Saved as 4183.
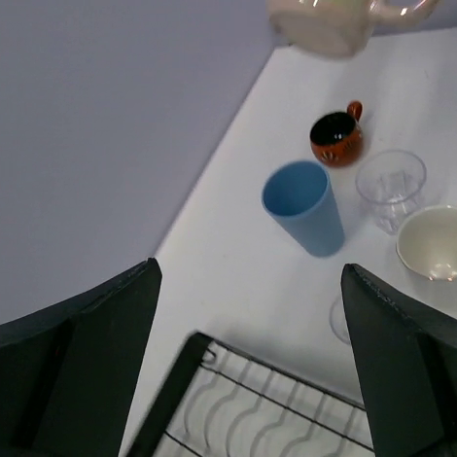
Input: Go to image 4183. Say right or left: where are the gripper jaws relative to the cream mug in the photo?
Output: Left
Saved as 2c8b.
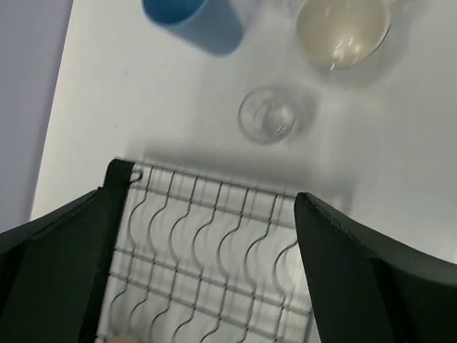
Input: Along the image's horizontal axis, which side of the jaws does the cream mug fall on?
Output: Right
